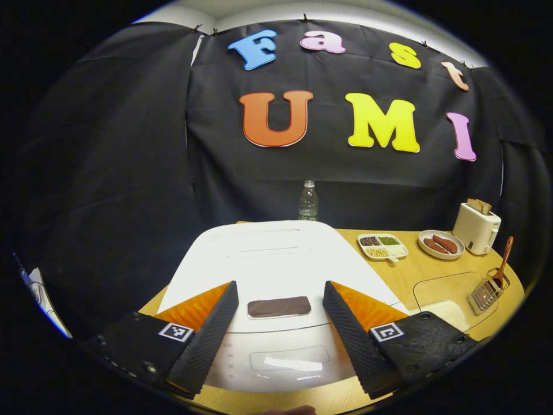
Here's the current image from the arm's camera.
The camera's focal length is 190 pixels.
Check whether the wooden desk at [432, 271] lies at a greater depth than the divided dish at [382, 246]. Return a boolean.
False

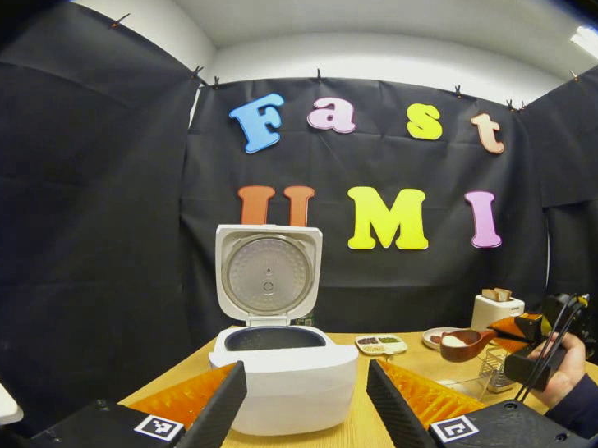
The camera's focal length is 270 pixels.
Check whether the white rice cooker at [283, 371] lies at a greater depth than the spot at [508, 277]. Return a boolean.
False

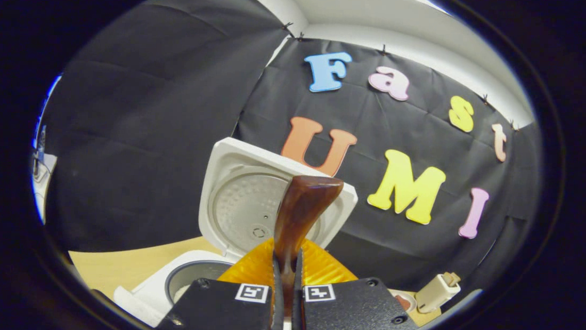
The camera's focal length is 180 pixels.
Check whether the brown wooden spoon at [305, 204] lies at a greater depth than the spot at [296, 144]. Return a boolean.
False

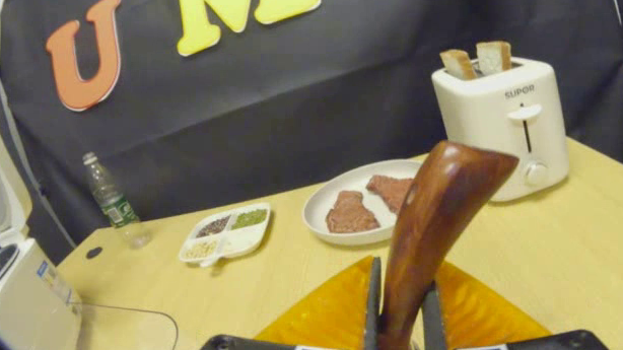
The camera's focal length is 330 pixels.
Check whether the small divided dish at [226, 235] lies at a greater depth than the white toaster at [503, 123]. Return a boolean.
True

